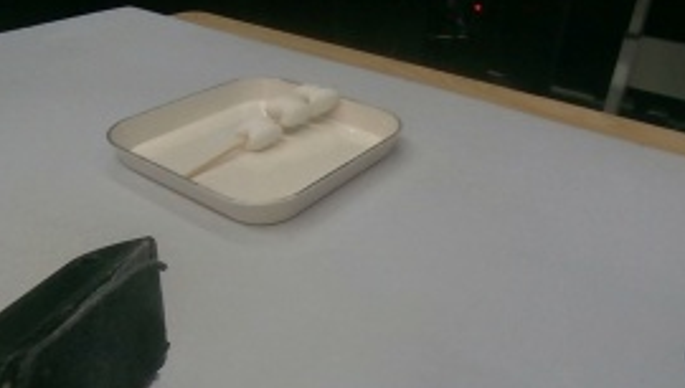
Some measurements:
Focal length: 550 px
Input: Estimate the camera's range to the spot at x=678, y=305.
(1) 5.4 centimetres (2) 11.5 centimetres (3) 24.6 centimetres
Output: 3
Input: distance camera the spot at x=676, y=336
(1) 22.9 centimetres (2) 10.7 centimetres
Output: 1
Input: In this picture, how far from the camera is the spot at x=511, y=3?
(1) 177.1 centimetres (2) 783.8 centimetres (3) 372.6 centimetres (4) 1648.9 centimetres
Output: 1
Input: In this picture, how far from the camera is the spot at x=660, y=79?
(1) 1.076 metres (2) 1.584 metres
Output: 2
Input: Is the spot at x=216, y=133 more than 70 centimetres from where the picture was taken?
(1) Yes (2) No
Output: 2
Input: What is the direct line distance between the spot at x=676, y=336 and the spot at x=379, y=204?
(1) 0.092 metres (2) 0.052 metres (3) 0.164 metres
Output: 3
